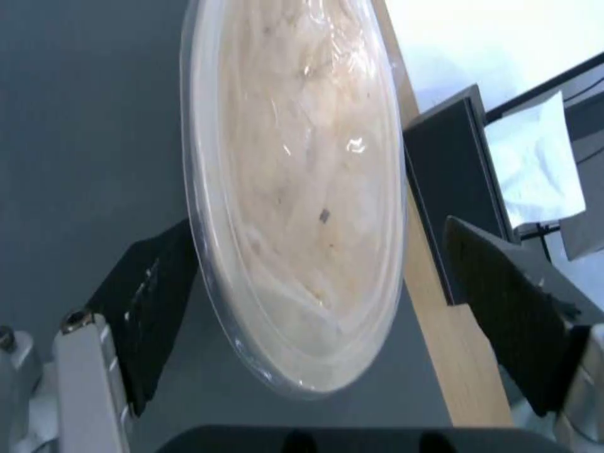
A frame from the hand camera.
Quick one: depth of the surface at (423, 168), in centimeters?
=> I'd estimate 39.4 cm.
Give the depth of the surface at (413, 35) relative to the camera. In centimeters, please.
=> Approximately 50.9 cm.
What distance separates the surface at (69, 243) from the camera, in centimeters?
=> Roughly 11.6 cm.
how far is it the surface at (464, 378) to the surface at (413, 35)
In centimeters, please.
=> Straight line: 40.8 cm.
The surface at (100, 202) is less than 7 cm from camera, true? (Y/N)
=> N
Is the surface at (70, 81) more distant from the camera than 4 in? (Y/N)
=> Y
